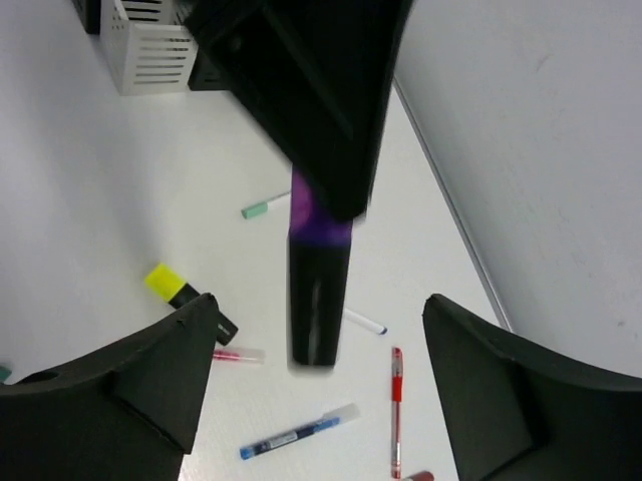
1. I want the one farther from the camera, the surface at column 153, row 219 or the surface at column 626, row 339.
surface at column 626, row 339
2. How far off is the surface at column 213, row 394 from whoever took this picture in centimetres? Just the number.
38.8
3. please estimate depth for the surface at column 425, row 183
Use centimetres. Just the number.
65.9
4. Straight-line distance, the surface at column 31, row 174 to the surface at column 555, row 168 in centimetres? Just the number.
66.3
